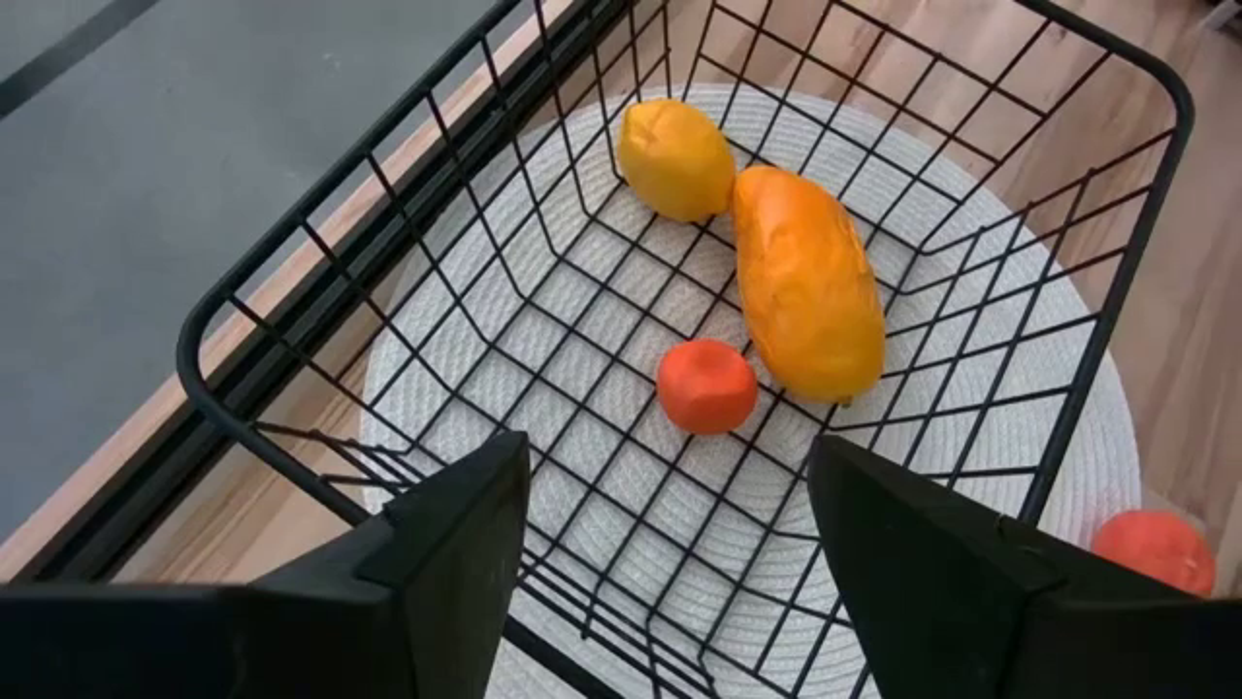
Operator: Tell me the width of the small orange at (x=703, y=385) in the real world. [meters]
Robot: 0.043
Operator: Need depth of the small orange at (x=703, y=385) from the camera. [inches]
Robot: 10.4
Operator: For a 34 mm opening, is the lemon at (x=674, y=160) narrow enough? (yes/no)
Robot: no
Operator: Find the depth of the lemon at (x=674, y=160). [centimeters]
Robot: 29.8
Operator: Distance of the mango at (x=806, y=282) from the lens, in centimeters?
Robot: 26.1
